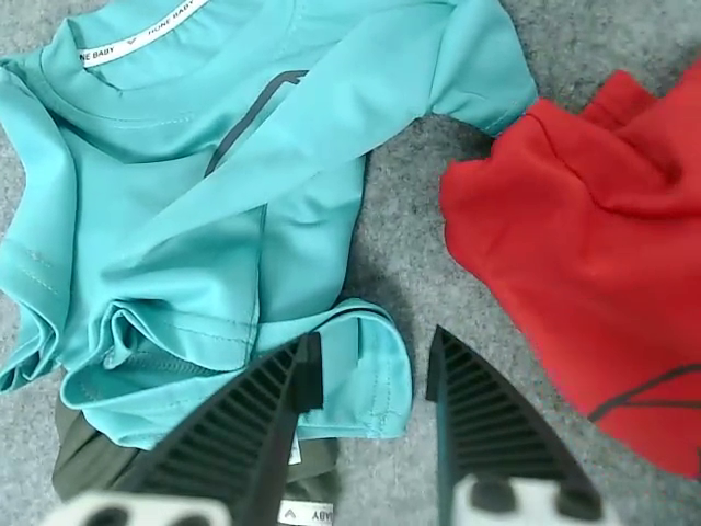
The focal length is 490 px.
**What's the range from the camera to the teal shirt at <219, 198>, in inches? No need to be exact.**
8 inches.

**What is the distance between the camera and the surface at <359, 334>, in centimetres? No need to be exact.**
23 centimetres.

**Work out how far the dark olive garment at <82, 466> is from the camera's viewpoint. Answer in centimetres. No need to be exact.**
22 centimetres.

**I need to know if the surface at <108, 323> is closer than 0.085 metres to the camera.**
No.

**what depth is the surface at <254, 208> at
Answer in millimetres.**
221 millimetres.

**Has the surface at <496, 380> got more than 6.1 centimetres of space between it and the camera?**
Yes.

